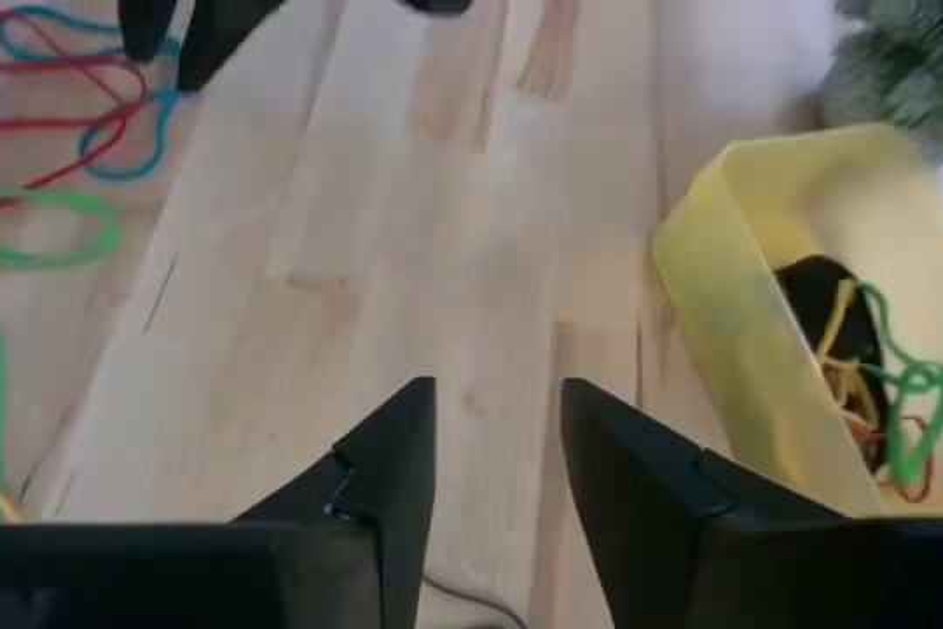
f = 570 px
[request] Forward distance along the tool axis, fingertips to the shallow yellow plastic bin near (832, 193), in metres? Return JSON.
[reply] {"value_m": 0.216}
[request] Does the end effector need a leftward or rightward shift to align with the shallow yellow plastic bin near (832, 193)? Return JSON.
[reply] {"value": "right"}
